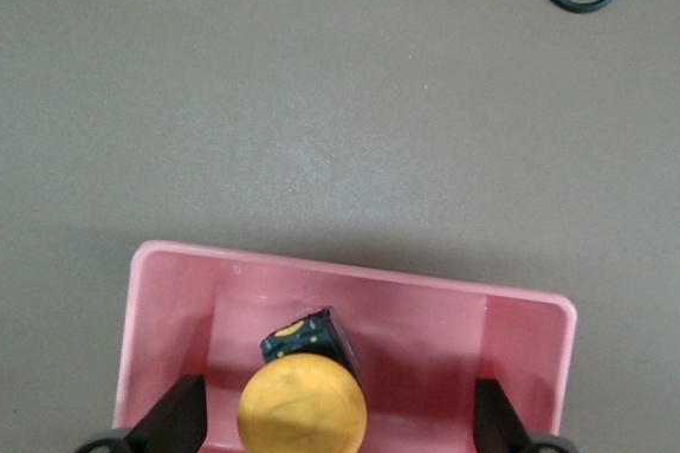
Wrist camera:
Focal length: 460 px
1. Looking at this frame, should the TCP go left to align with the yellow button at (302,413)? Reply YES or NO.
YES.
